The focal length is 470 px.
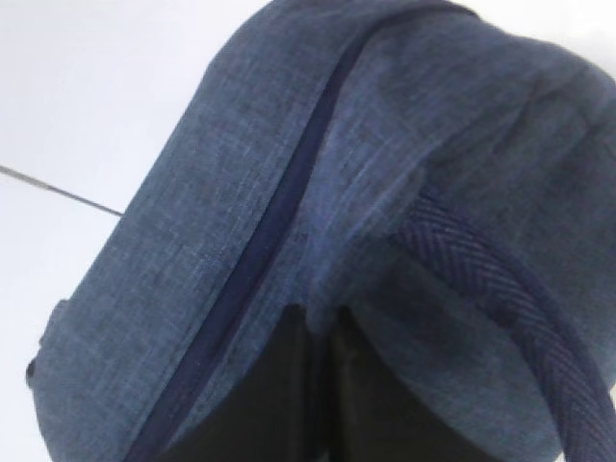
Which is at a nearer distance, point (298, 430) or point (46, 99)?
point (298, 430)

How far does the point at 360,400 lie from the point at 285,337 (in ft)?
0.08

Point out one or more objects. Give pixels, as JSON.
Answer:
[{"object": "woven handle strap", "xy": [500, 290]}]

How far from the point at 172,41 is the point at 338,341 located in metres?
0.34

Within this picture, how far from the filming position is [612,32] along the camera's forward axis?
0.22 meters

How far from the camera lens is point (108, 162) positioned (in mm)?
371

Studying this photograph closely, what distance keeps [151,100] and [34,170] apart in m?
0.10

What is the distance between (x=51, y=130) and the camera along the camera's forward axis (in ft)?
1.13

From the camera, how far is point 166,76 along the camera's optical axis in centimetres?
37.7

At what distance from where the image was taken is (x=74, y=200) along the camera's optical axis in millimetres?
362

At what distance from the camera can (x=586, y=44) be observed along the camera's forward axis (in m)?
0.23

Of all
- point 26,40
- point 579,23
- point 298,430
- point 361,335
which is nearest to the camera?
point 298,430

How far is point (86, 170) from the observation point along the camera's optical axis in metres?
0.36

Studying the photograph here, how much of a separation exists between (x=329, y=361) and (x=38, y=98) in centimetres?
32.8

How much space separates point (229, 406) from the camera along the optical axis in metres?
0.08

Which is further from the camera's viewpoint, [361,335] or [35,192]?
[35,192]

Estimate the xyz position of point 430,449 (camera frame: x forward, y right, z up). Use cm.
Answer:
(6.3, 1.6, -3.1)

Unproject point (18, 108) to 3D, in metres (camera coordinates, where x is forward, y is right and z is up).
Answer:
(0.331, -0.200, 0.074)
